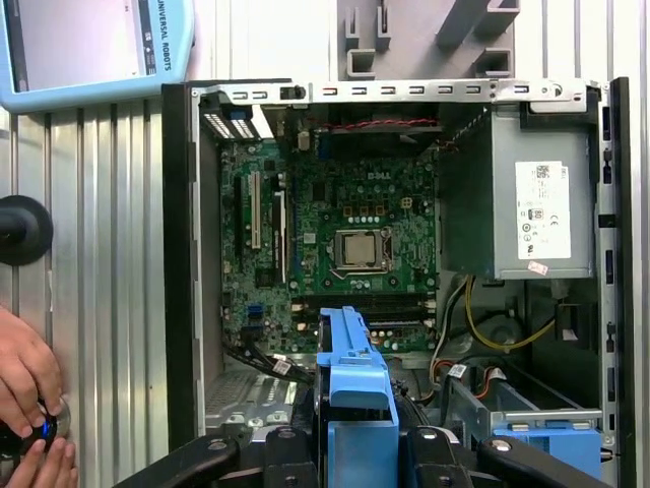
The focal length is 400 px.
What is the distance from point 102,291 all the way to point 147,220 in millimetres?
101

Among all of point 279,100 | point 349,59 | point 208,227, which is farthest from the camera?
point 349,59

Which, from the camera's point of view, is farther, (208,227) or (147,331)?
(147,331)

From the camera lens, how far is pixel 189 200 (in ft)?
1.002

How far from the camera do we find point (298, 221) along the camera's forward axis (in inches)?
18.03

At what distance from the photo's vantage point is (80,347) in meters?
0.478

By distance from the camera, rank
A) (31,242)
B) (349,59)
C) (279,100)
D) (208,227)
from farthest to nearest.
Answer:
(31,242), (349,59), (208,227), (279,100)

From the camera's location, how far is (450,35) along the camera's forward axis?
1.474 feet

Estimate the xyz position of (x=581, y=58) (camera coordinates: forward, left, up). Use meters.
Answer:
(0.477, -0.308, 0.228)

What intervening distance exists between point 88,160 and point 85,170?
1.3 cm

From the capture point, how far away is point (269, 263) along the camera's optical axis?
457 millimetres

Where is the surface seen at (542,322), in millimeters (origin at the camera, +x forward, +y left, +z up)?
(428, -234, -80)

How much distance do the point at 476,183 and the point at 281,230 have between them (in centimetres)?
18.3

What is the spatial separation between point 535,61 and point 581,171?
23.2 centimetres

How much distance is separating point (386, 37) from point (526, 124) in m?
0.211

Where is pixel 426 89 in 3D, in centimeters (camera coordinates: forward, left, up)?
(30.4, -7.7, 12.1)

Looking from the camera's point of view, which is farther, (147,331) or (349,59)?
(147,331)

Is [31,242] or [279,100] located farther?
[31,242]

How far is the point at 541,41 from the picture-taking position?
477 millimetres

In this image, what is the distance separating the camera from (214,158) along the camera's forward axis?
43.6 centimetres

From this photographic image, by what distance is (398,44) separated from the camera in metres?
0.469

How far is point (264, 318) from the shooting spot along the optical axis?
45.5cm

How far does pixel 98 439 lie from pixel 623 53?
2.568 ft
